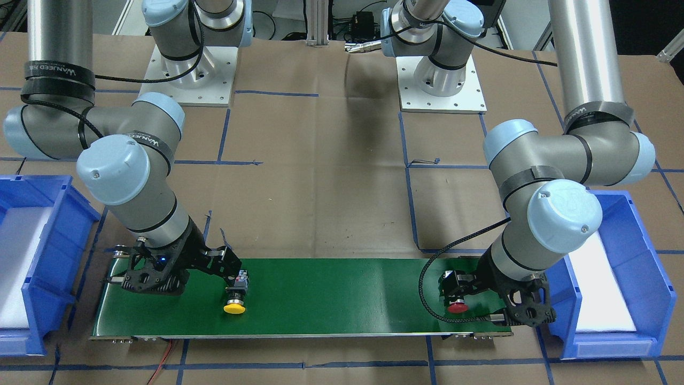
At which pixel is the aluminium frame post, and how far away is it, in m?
(317, 11), 1.089 m
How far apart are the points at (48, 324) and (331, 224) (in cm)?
59.0
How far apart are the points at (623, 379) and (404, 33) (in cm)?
87.7
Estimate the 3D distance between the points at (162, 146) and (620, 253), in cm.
92.9
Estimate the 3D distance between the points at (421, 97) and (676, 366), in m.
0.849
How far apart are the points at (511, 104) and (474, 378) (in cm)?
77.7
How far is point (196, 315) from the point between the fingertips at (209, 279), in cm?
8.5
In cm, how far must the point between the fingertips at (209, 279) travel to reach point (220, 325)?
9.2
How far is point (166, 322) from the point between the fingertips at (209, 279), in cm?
11.8
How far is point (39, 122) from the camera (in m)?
0.498
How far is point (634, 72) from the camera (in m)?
1.220
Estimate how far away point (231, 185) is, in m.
0.936
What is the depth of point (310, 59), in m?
1.159
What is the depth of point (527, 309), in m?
0.516
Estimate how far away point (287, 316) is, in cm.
71.5
